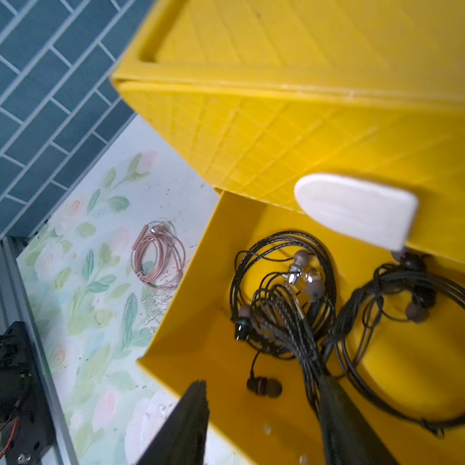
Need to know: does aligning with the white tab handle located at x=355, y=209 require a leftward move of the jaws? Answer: Nope
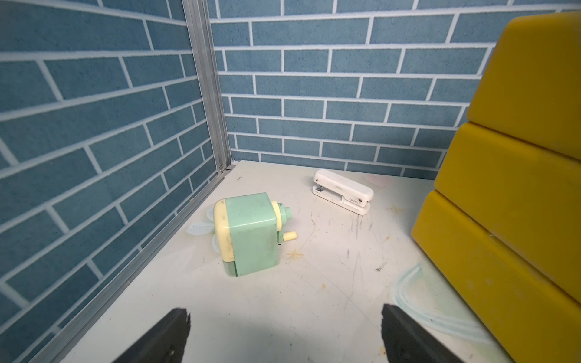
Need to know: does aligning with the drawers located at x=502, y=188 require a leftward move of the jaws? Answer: Nope
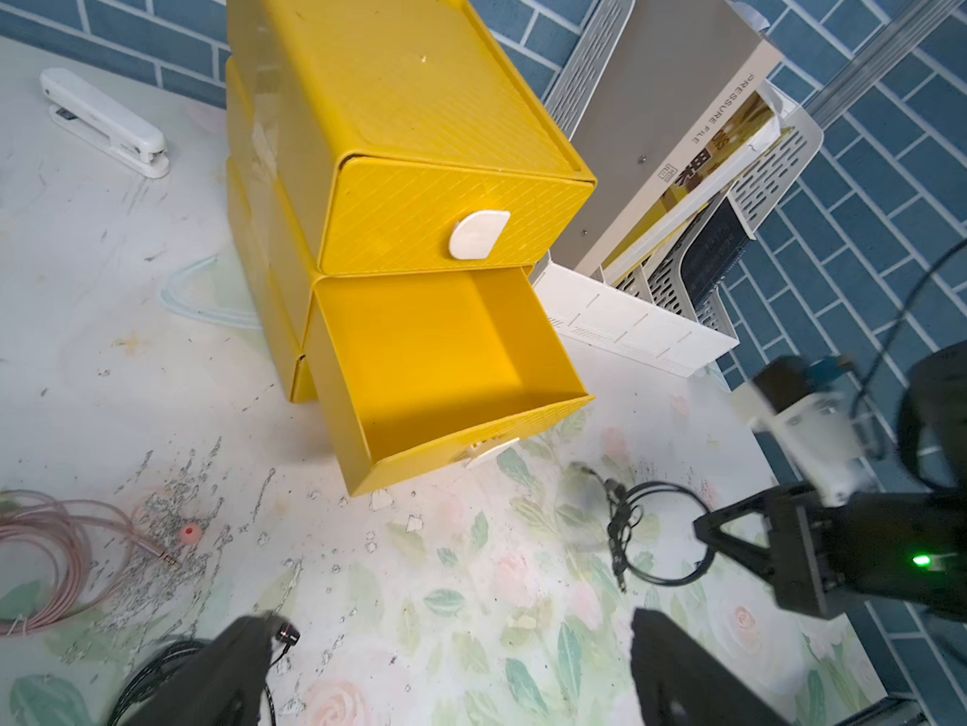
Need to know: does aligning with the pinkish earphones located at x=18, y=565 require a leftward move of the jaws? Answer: Yep
